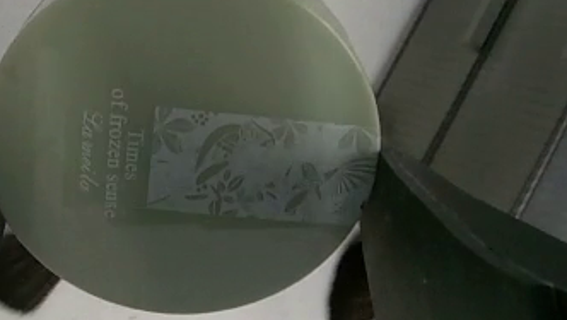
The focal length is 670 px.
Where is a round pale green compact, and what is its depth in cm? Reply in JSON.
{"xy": [183, 115], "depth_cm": 12.0}
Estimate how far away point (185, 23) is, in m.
0.115
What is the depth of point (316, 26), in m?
0.117
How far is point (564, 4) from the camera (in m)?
0.289
